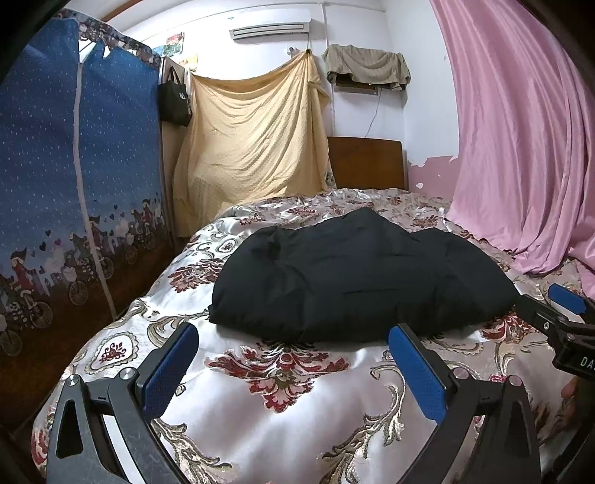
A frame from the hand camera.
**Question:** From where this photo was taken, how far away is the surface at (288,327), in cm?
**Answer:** Approximately 26.8 centimeters.

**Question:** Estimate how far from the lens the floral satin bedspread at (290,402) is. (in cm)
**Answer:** Approximately 14.6 centimeters.

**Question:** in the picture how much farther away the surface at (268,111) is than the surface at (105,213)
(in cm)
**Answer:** Depth difference is 84.6 centimeters.

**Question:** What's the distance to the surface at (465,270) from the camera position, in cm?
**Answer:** Maybe 32.1 centimeters.

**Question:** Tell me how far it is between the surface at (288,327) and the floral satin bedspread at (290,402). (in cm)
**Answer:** The distance is about 12.4 centimeters.

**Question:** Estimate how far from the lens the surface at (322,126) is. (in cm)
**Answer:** I'd say 170.8 centimeters.

